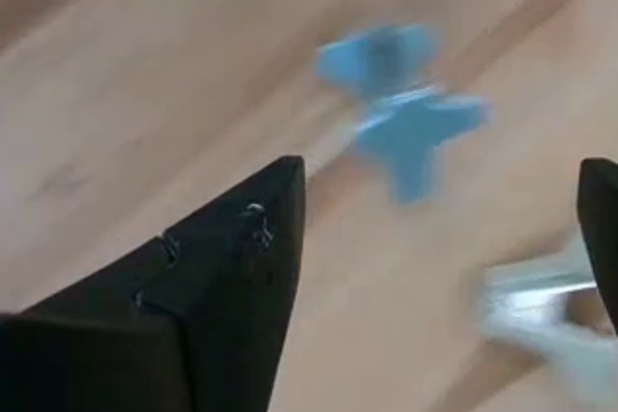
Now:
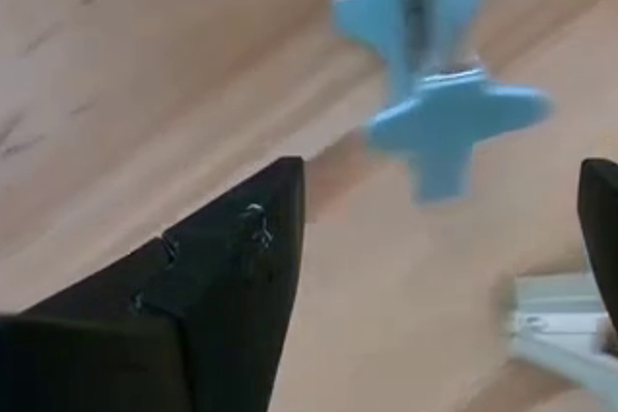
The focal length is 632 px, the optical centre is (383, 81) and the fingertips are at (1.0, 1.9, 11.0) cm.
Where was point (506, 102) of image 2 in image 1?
[464, 111]
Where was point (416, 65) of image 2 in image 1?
[388, 90]
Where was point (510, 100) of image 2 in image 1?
[467, 110]
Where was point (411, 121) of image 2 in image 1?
[387, 129]
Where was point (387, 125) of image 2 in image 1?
[368, 133]
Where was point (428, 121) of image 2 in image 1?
[401, 128]
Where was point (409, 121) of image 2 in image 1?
[385, 129]
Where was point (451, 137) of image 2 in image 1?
[420, 141]
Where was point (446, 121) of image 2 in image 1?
[415, 128]
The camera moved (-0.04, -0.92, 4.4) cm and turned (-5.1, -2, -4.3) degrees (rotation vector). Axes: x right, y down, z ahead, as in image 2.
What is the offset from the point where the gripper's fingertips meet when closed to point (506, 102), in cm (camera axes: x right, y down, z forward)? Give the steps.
Same point in image 1: (464, 111)
Lens distortion: small
Corrected for the turn = (464, 111) rotated by (5.1, 2, 4.3) degrees = (486, 62)
Disparity in y = 62 - 102 = -40 px
Pixels from centre = 62 - 81 = -19 px
Depth = (focal length · move down - pixels from centre · move ahead) / disparity = (632 · (-0.92) - (-19) · 4.4) / (-40) = (-581.44 - (-83.6)) / (-40) = -497.84 / (-40) = 12.4 cm
Right of the camera = (x - centre x) · depth / focal length = (506 - 383) · 12.4 / 632 = 2.4 cm
Down from the camera = (y - centre y) · depth / focal length = (102 - 81) · 12.4 / 632 = 0.4 cm
Offset = (right, down, depth) - fingertips = (2.4, 0.4, 12.4) - (1.0, 1.9, 11.0) = (1.4, -1.5, 1.4) cm
Between the fingers? no
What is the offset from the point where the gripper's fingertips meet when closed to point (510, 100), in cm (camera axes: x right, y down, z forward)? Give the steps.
Same point in image 1: (467, 110)
Lens distortion: small
Corrected for the turn = (467, 110) rotated by (5.1, 2, 4.3) degrees = (489, 61)
Disparity in y = 61 - 100 = -39 px
Pixels from centre = 61 - 81 = -20 px
Depth = (focal length · move down - pixels from centre · move ahead) / disparity = (632 · (-0.92) - (-20) · 4.4) / (-39) = (-581.44 - (-88)) / (-39) = -493.44 / (-39) = 12.7 cm
Right of the camera = (x - centre x) · depth / focal length = (510 - 383) · 12.7 / 632 = 2.6 cm
Down from the camera = (y - centre y) · depth / focal length = (100 - 81) · 12.7 / 632 = 0.4 cm
Offset = (right, down, depth) - fingertips = (2.6, 0.4, 12.7) - (1.0, 1.9, 11.0) = (1.6, -1.5, 1.7) cm
Between the fingers? no
